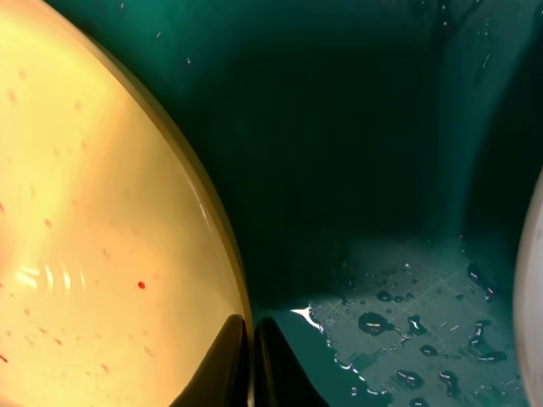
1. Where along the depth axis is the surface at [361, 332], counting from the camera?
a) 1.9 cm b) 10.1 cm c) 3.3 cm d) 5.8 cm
b
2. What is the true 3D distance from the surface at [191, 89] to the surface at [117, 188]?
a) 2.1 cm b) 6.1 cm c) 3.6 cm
c
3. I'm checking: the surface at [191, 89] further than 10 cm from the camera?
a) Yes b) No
b
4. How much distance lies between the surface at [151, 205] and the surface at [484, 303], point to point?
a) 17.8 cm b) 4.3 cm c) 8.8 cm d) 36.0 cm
c
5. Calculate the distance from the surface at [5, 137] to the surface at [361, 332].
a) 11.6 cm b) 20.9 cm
a
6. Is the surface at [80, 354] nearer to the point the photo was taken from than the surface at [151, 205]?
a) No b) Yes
a
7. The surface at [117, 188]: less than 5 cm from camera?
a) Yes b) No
b
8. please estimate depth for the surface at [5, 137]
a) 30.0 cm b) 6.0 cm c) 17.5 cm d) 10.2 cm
d
